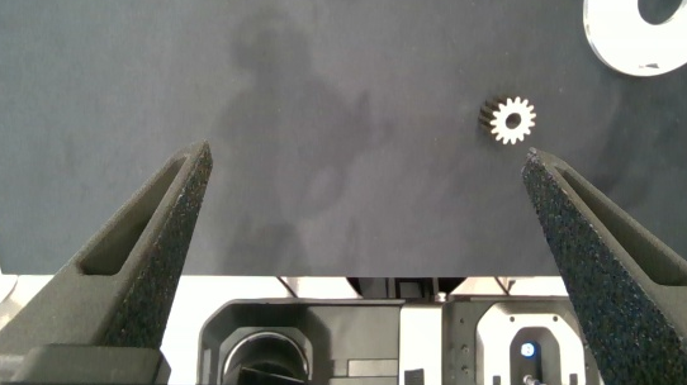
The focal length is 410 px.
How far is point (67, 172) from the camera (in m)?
0.36
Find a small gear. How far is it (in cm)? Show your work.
Position in the image: (506, 113)
Opposite edges: (481, 122), (534, 119)
Span in the image = sqrt((534 - 481)^2 + (122 - 119)^2) = 53 px
Real span: about 4.5 cm
Depth = focal length * real span / span in the image = 410 * 4.5 / 53 = 34.8 cm
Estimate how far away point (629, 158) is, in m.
0.41
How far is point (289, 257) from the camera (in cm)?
40.7
